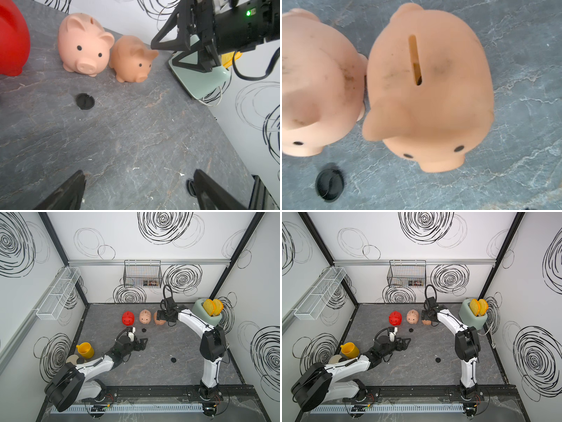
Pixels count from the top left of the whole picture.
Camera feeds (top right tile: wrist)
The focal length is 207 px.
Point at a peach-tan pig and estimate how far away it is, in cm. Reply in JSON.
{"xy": [429, 86], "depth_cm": 12.8}
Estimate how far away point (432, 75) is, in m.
0.128
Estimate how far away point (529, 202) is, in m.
0.205
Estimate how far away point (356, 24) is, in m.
0.257
